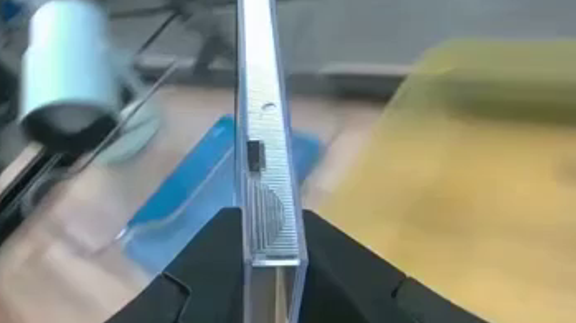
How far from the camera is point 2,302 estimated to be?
0.550m

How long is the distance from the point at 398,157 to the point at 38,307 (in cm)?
37.7

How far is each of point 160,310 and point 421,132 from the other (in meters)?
0.365

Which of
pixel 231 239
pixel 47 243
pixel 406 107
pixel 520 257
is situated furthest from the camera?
pixel 47 243

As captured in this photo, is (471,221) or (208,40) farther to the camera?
(208,40)

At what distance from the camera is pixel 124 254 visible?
0.505 meters

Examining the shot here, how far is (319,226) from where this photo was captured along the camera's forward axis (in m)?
0.098

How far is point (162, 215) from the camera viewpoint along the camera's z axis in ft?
1.658

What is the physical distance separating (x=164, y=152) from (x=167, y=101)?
0.107 metres

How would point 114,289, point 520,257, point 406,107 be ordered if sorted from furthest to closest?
point 114,289 → point 406,107 → point 520,257

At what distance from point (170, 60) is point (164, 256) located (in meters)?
0.308

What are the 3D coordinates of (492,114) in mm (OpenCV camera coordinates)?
(143, -34, 402)

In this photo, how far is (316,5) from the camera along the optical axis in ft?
8.050

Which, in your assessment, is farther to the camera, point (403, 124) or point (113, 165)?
point (113, 165)

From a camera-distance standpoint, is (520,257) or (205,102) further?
(205,102)

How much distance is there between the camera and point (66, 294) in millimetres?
505

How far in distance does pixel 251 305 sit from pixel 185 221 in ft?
1.353

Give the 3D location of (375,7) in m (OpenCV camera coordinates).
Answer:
(0.344, -0.624, 2.202)

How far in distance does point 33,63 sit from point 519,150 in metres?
0.482

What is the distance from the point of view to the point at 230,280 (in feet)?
0.244

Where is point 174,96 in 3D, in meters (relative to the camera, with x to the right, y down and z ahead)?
(-0.149, -0.084, 0.678)

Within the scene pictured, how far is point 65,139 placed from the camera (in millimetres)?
590

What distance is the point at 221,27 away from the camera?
56.4 cm
